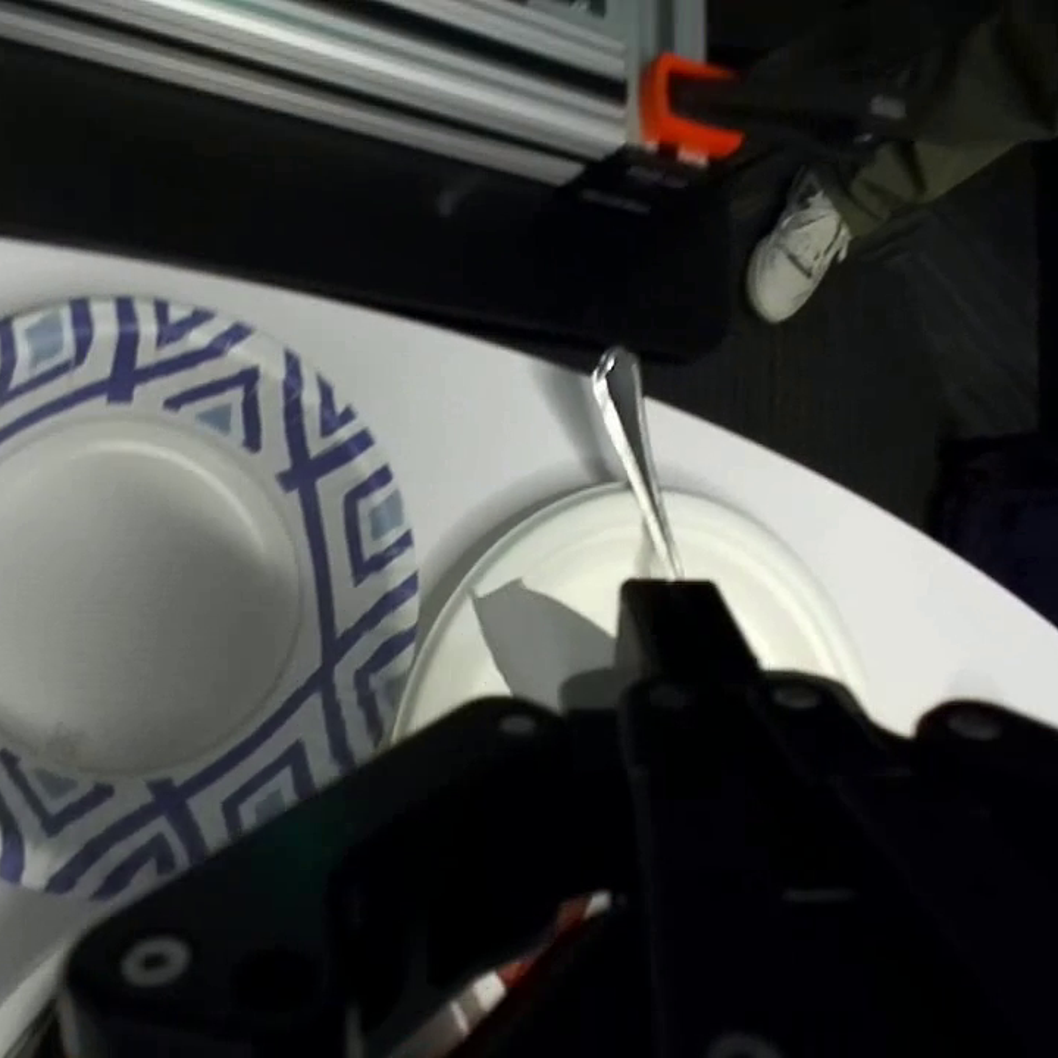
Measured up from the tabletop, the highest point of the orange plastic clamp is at 5 cm.
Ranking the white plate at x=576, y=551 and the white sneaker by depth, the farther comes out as the white sneaker.
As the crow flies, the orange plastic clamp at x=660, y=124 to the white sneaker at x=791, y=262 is 108 cm.
